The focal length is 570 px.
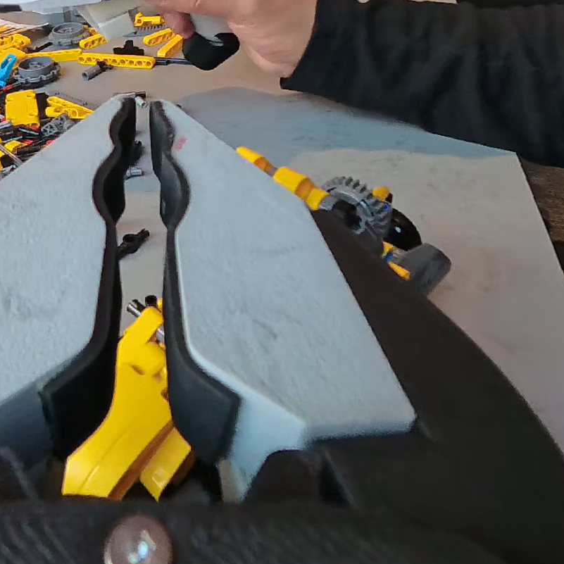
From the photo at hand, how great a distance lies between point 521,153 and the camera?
380 millimetres

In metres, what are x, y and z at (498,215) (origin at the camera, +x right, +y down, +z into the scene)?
(0.107, -0.039, 0.325)

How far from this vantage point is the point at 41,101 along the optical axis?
1.276ft

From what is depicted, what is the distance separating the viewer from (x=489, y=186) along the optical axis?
13.50 inches

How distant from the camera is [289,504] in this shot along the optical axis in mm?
64

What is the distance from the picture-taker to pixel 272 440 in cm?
7.2

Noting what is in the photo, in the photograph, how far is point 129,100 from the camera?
0.395 ft

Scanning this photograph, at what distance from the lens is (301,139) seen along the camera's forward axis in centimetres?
37.2

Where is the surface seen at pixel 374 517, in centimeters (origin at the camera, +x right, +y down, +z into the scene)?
(0.7, 2.0, 6.2)

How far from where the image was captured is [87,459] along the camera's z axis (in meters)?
0.165

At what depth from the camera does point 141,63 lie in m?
0.442

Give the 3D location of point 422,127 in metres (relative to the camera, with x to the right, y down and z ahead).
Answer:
(0.089, -0.105, 0.388)
